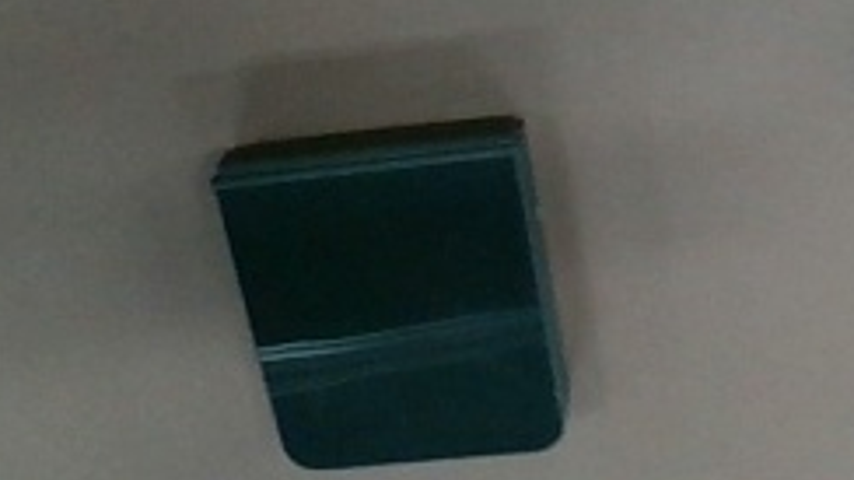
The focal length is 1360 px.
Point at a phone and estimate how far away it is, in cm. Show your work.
Position in the image: (397, 292)
Opposite edges: (246, 320), (547, 274)
Size in the image = sqrt((547 - 246)^2 + (320 - 274)^2) = 304 px
Real size: about 7.3 cm
Distance from the camera = focal length * real size / size in the image = 1360 * 7.3 / 304 = 32.7 cm
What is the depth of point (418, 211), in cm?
30.9
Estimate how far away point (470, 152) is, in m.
0.30
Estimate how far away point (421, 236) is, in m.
0.31
